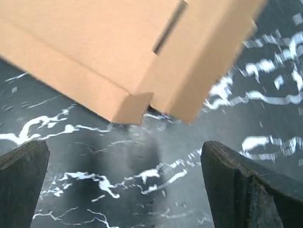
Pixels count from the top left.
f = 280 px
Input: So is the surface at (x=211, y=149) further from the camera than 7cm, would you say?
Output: Yes.
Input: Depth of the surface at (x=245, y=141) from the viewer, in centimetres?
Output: 26.0cm, roughly.
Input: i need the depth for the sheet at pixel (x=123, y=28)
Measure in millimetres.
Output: 237mm, roughly.
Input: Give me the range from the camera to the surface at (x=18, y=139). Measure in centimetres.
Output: Depth: 22.7cm.
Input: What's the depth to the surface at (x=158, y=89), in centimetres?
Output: It's 23.0cm away.
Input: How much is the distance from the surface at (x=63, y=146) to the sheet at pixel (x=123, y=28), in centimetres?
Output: Best guess: 11.3cm.
